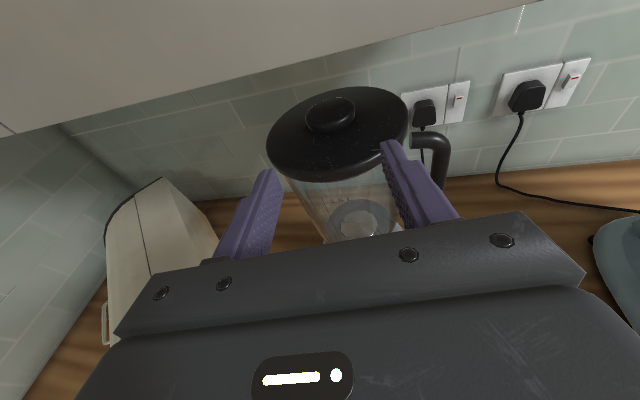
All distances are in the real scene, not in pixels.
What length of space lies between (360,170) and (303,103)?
0.448 ft

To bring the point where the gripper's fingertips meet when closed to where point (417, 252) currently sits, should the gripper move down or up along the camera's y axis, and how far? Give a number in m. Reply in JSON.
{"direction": "down", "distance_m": 0.033}

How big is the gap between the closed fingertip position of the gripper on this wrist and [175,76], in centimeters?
12.1

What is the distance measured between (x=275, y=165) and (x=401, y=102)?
137 millimetres

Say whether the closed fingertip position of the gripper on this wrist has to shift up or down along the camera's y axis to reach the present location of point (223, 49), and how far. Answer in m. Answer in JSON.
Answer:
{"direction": "up", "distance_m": 0.071}

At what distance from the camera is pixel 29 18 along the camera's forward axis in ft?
0.466

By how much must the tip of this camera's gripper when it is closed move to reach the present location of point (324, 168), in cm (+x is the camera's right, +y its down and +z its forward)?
(-0.2, -0.7, 4.7)

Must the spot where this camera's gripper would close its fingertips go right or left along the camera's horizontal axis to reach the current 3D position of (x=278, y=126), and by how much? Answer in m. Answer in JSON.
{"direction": "left", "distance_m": 0.051}

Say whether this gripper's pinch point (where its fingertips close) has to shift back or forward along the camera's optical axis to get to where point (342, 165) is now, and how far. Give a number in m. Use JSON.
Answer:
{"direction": "forward", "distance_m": 0.044}

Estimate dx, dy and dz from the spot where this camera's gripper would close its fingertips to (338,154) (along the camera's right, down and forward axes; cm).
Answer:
(1.1, -1.9, 5.3)

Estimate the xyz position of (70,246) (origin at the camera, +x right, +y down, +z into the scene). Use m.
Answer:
(-0.665, 0.124, 0.632)

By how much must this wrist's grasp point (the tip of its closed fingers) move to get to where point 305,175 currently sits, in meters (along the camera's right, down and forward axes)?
(-0.018, -0.001, 0.052)

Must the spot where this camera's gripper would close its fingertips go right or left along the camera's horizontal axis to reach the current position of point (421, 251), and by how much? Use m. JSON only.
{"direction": "right", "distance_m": 0.019}

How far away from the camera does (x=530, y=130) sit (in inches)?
19.26

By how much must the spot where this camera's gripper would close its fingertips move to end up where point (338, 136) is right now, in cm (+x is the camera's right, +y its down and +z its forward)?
(1.2, -3.9, 6.8)

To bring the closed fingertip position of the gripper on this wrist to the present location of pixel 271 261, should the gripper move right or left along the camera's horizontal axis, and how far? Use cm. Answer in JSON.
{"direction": "left", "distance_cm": 1.9}

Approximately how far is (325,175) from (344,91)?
0.133 metres

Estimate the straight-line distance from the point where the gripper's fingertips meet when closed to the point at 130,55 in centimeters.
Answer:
14.7

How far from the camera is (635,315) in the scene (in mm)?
340

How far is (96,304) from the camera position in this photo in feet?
2.129
